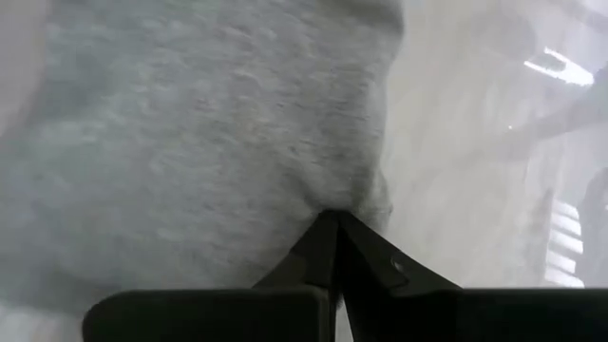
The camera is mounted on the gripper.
[request] Compute the depth of the point at <482, 266> in camera coordinates.
[reply] 11.9 cm
[request] Compute the depth of the point at <170, 121> in camera coordinates.
[reply] 10.0 cm
[request] Compute the depth of the point at <165, 123> in camera coordinates.
[reply] 10.0 cm
[request] Compute the depth of the point at <119, 137> in camera coordinates.
[reply] 9.6 cm
[request] Compute the depth of the point at <361, 62> in camera coordinates.
[reply] 11.3 cm
[request] Compute the depth of the point at <344, 142> in camera coordinates.
[reply] 10.9 cm
[request] distance from camera to the point at <107, 80>?
[reply] 9.8 cm
[request] In three-dimensional space, how far apart are the point at <107, 80> and the point at <361, 62>?
[reply] 8.6 cm
